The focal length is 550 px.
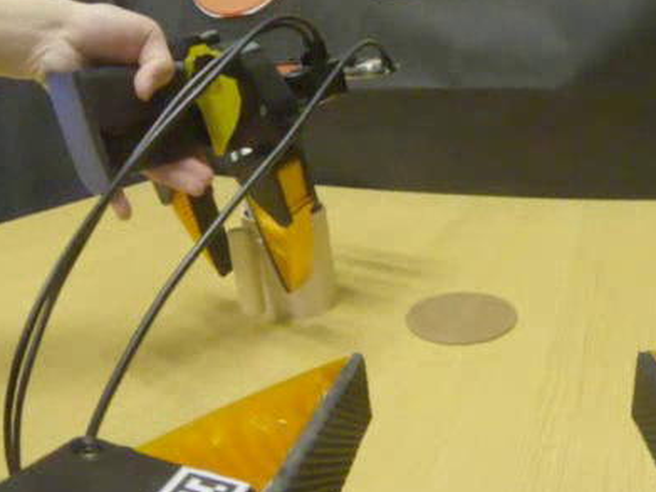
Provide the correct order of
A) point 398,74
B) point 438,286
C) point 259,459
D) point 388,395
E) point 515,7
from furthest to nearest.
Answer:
1. point 398,74
2. point 515,7
3. point 438,286
4. point 388,395
5. point 259,459

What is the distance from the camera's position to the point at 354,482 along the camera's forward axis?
0.290 m

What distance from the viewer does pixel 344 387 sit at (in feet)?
0.481

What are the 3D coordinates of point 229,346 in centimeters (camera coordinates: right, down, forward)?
(-9.0, 10.1, 46.2)

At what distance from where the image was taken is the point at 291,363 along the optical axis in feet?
1.404

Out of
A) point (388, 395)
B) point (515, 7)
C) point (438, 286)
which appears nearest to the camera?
point (388, 395)

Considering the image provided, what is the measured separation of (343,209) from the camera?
32.37 inches

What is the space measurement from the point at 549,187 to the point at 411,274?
12.95 inches

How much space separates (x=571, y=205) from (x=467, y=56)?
29.6cm

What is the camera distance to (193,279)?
24.08 inches

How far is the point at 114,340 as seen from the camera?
482 mm

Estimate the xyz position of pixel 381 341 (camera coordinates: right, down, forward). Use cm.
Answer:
(4.0, 9.1, 44.4)

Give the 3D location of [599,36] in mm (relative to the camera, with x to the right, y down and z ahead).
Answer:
(355, -314, 596)

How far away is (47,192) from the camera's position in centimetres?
109.2

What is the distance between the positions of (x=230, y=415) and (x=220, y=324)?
1.246ft

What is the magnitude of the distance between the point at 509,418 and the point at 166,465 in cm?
27.4

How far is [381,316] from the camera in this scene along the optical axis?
0.484 meters

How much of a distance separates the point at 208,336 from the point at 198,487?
401 mm

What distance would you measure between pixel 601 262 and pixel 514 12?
1.423 ft

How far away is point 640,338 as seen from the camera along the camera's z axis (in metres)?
0.368

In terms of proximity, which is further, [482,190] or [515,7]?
[482,190]

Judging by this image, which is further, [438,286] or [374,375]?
[438,286]

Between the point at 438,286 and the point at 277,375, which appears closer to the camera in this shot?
the point at 277,375
